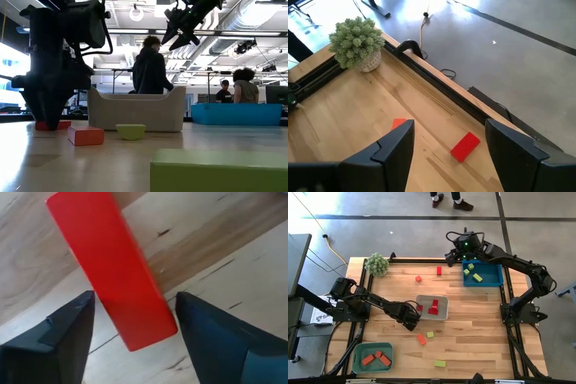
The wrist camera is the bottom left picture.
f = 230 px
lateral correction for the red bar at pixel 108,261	15 mm left.
